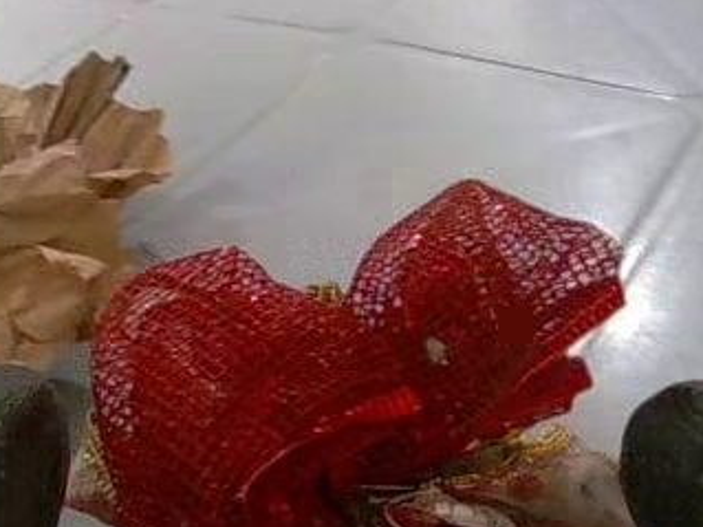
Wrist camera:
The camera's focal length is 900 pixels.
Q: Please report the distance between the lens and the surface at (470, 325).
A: 11.4 cm or so.
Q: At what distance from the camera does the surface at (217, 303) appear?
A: That's 11.2 cm.
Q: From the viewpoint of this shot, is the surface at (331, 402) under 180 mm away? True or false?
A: true
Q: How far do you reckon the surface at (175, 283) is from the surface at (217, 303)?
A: That's roughly 0.7 cm.
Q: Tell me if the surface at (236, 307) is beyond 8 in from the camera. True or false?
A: false
